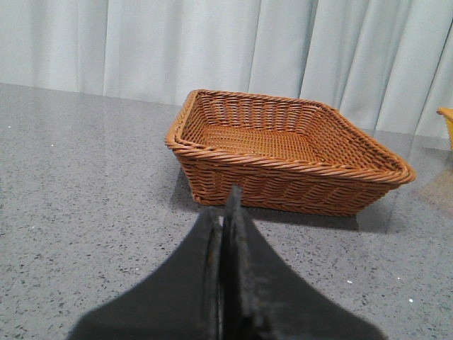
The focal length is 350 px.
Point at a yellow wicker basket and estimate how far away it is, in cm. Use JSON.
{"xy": [222, 141], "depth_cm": 53.6}
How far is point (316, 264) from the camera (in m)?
0.284
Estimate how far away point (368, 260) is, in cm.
30.0
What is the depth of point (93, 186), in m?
0.363
